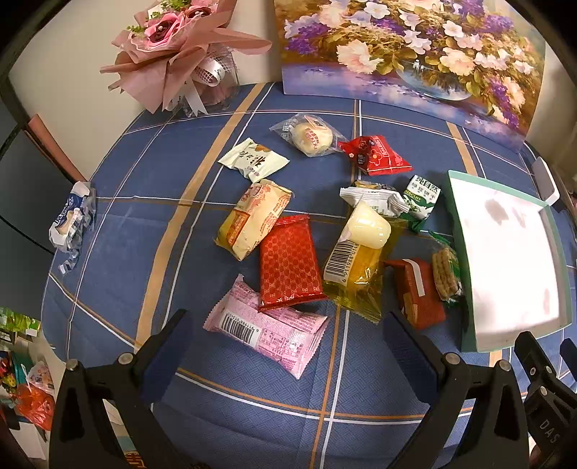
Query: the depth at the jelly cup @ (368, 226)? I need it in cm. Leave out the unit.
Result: 17.4
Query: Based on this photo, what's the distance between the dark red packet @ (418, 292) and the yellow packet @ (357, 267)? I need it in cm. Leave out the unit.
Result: 6.6
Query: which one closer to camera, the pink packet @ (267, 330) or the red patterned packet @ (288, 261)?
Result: pink packet
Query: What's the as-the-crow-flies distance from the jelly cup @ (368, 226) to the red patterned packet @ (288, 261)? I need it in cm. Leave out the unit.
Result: 8.4
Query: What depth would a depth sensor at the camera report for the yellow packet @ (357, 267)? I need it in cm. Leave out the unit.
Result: 18.7
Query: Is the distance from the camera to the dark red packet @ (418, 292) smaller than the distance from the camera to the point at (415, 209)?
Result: yes
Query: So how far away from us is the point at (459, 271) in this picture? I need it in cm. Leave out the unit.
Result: 18.1
